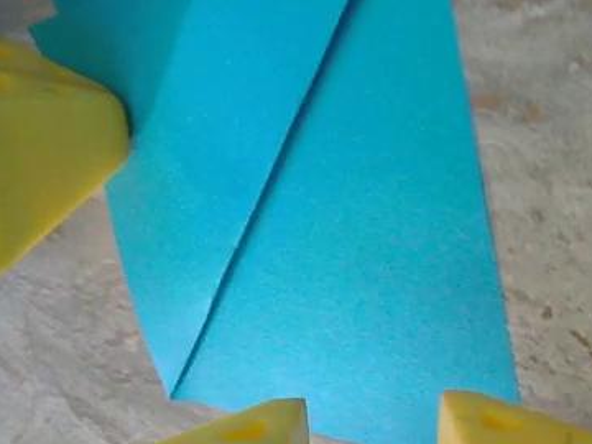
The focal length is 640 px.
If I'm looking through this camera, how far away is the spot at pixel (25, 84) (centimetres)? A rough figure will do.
13 cm
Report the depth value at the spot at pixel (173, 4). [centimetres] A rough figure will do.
13 cm
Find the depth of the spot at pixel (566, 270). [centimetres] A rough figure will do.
9 cm
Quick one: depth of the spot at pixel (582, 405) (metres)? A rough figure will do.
0.10 m
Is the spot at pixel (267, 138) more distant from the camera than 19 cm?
No
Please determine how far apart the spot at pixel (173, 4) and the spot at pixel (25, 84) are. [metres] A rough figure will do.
0.03 m
